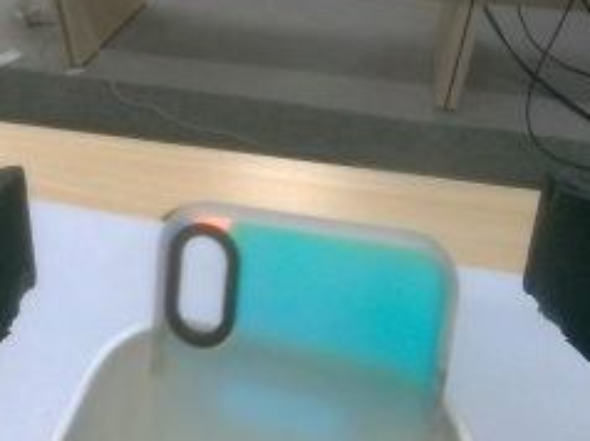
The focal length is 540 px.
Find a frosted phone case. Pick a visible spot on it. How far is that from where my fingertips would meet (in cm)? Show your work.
Where the fingertips would meet: at (270, 183), depth ≈ 11.2 cm
Frosted phone case: at (311, 370), depth ≈ 13.8 cm
Ahead = object depth − fingertip depth = 13.8 − 11.2 = 2.6 cm
Right of the fingertips ≈ 1.2 cm
Down from the fingertips ≈ 5.0 cm
Total distance = √(ahead² + right² + down²) = √(2.6² + 1.2² + 5.0²) = 5.8 cm
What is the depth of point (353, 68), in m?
1.813
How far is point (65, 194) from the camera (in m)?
0.370
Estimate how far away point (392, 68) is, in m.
1.808
